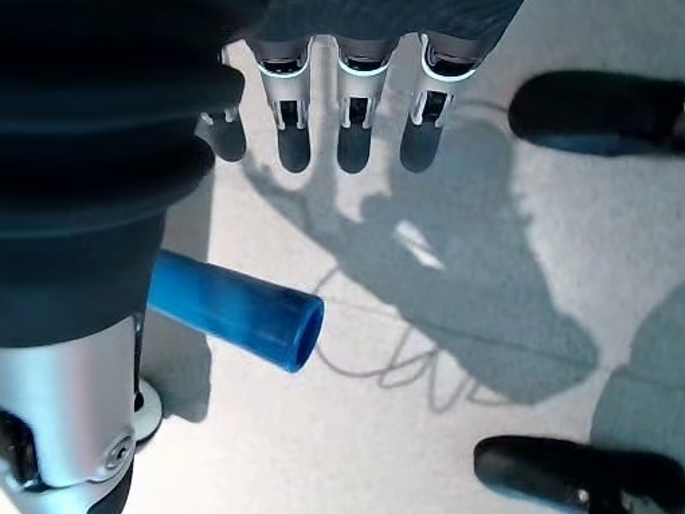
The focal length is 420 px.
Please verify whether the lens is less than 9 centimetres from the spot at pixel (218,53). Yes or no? yes
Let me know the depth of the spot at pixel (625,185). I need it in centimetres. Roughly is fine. The camera is 43 centimetres from the spot at pixel (625,185).
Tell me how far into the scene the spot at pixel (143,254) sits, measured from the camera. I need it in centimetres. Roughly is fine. Approximately 8 centimetres.
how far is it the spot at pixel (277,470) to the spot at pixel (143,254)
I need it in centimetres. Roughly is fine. Best guess: 56 centimetres.
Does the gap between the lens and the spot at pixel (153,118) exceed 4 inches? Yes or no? no
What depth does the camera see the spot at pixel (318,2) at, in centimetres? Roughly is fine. I'd say 7 centimetres.
